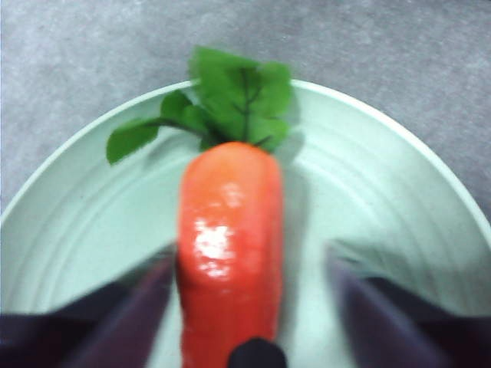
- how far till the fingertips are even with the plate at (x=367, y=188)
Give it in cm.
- about 2.1 cm
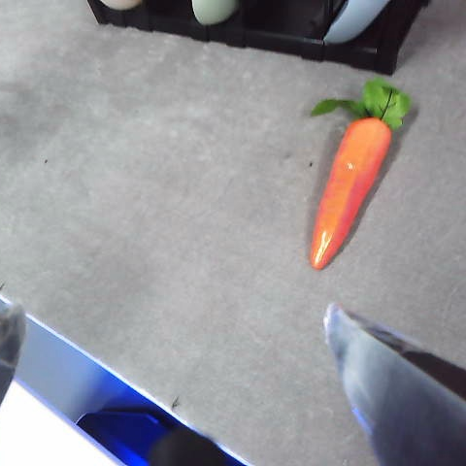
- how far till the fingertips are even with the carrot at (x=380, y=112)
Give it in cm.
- about 28.7 cm
